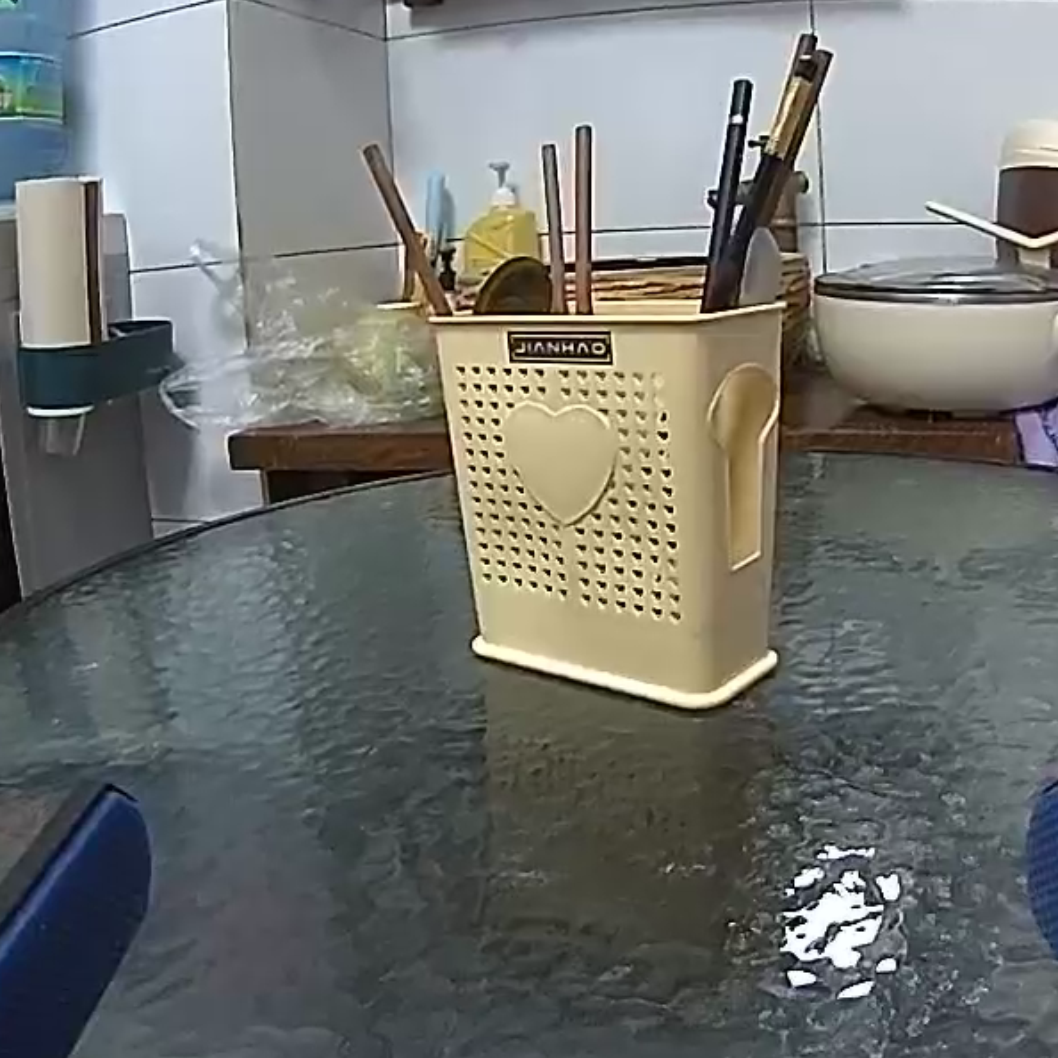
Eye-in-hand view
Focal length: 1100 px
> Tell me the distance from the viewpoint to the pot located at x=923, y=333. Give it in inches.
37.0 in
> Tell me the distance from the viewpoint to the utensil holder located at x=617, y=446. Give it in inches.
16.7 in
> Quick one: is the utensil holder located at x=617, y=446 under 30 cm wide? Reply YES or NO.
YES
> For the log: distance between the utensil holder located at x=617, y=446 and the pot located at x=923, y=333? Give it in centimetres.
60.3 cm
